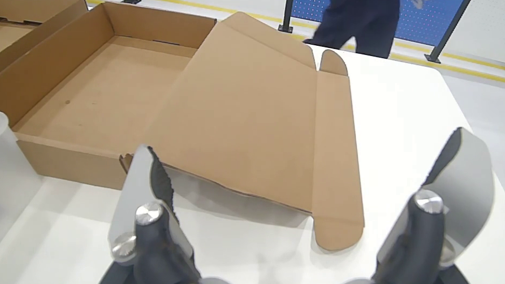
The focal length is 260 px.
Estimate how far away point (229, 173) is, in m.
0.269
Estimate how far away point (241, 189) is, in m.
0.257
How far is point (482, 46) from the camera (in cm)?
236.4
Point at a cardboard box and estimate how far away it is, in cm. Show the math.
Pixel: (242, 112)
Endpoints: (16, 60), (356, 150)
Size in the image = √((356 − 16)² + (150 − 60)²) = 352 px
True size ≈ 48.3 cm
Depth = focal length × true size / size in the image = 260 × 48.3 / 352 = 35.7 cm
